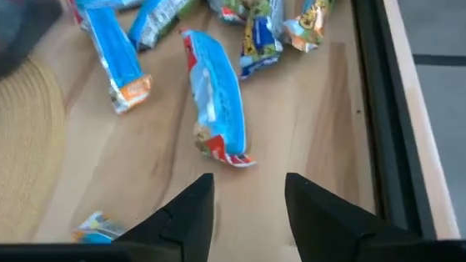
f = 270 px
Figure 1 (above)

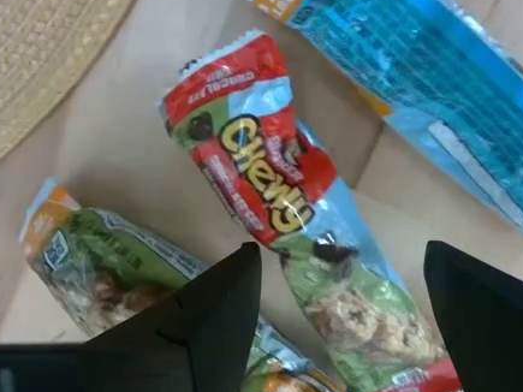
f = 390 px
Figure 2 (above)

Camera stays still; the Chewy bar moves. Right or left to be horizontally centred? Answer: left
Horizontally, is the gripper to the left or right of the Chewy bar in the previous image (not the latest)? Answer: right
